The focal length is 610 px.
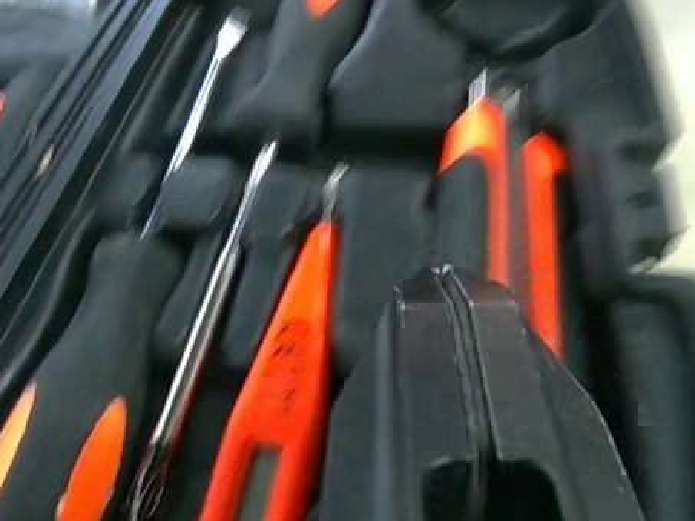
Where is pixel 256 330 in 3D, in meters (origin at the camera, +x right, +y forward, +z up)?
(-0.018, 0.126, -0.014)

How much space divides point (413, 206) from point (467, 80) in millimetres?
48

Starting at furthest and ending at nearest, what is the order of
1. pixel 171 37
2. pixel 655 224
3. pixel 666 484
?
pixel 171 37
pixel 655 224
pixel 666 484

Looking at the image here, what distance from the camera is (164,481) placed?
115mm

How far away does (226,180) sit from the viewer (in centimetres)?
14.8

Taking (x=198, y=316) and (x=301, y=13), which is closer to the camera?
(x=198, y=316)

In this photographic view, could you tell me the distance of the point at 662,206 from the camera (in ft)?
0.391

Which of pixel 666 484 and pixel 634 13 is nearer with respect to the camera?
pixel 666 484

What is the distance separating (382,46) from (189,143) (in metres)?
0.059

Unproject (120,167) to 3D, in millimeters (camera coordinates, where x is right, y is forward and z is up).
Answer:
(-57, 157, 23)

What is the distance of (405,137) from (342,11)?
0.151ft

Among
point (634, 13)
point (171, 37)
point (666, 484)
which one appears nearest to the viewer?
point (666, 484)

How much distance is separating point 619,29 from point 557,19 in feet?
0.067

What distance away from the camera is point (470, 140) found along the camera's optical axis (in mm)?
135

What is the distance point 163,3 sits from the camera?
0.610 feet

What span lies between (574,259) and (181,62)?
128 millimetres

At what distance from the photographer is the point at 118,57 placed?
0.573ft

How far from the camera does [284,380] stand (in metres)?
0.112

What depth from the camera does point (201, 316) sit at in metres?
0.131

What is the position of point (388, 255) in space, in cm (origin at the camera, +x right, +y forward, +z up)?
(0.9, 12.8, 0.1)

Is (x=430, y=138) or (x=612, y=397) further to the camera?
(x=430, y=138)

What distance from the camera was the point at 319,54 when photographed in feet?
0.551
